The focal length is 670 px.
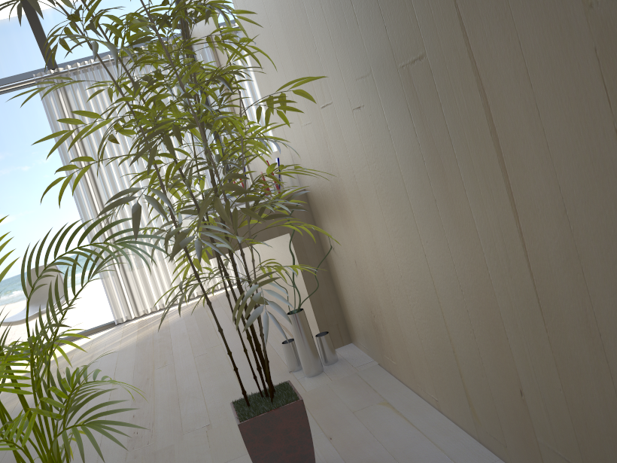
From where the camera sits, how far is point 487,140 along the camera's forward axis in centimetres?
136

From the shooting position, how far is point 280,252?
11.7ft

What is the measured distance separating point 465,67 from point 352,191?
42.6 inches

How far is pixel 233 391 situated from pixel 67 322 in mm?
13214

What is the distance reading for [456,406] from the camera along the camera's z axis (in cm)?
208

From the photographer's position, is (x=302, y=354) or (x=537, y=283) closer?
(x=537, y=283)

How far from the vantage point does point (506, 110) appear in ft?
4.11

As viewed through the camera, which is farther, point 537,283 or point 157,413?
point 157,413

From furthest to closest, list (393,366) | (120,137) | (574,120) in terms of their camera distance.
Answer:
(120,137) > (393,366) > (574,120)

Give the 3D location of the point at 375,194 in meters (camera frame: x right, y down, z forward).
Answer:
(0.22, -0.12, 2.16)

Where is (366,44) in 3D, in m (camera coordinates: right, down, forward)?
(0.16, -0.51, 1.81)

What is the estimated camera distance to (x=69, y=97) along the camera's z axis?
17.1ft

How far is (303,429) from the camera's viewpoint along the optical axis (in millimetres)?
1991

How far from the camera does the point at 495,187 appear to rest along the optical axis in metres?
1.39

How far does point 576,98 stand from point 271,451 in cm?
137

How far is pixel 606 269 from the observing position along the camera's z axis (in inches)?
44.2

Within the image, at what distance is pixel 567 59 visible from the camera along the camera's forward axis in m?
1.04

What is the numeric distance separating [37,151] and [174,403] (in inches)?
518

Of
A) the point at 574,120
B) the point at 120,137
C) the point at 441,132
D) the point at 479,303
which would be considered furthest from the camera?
the point at 120,137

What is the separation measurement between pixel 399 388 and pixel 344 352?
62 centimetres

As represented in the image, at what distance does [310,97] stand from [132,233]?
3.62 m

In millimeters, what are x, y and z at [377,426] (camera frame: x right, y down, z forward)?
(232, 654, 2280)

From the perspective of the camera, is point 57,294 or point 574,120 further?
point 57,294
